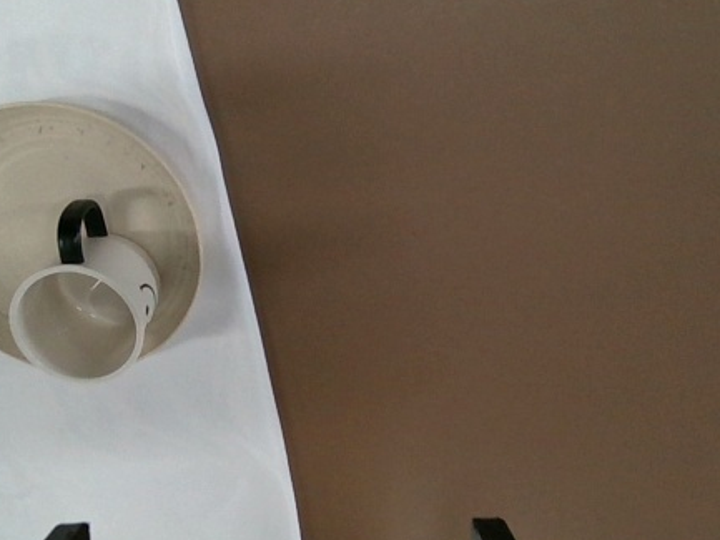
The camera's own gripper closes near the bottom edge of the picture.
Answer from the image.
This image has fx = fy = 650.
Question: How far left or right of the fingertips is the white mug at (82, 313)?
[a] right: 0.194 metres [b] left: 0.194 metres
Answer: b

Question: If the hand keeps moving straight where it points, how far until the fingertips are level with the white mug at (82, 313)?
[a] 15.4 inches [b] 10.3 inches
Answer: a

